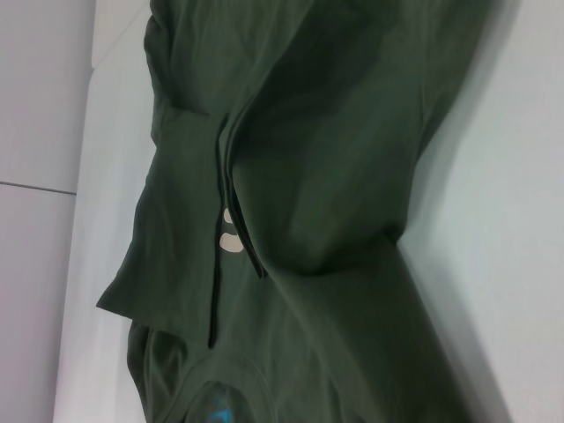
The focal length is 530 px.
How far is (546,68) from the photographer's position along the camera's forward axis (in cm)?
20.4

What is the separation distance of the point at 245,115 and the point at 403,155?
8.7 centimetres

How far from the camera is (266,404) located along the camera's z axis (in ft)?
1.05

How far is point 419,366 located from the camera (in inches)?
8.51

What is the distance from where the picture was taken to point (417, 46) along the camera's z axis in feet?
0.83

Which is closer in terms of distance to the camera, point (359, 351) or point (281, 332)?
point (359, 351)

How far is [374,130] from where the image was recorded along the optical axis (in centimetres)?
25.9

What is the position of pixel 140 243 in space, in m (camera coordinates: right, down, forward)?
(-0.133, 0.027, 0.485)

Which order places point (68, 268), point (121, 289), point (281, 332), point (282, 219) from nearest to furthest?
point (282, 219), point (281, 332), point (121, 289), point (68, 268)

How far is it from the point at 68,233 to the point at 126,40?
0.33 metres

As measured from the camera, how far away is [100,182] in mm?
747

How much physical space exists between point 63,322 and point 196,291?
496 mm

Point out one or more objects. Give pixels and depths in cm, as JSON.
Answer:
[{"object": "letters", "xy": [232, 242], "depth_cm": 39.4}, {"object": "folded shirt", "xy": [308, 176], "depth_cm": 27.3}]

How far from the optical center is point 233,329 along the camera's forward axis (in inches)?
14.36

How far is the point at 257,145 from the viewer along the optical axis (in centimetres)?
28.7

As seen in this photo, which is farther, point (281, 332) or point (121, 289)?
point (121, 289)

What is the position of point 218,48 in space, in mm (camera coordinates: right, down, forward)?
(-59, -142, 456)

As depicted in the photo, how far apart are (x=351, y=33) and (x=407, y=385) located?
18.3 centimetres
